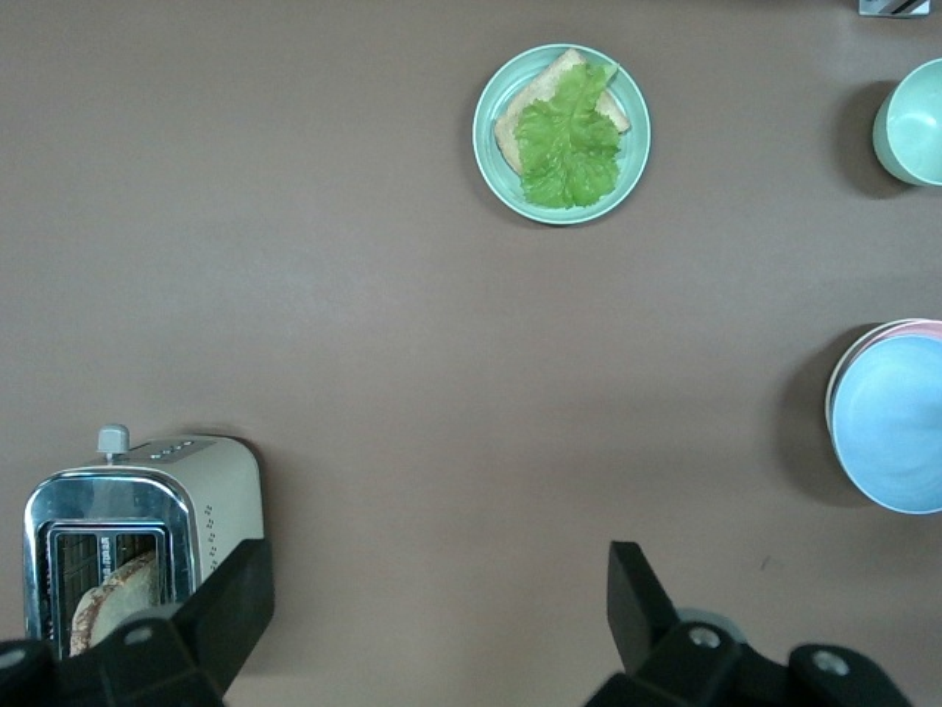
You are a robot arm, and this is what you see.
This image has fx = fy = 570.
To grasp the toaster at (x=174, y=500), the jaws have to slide left.
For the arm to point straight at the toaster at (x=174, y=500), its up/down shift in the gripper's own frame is 9.0 cm down.
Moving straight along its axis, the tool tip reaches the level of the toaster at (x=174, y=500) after 32.6 cm.
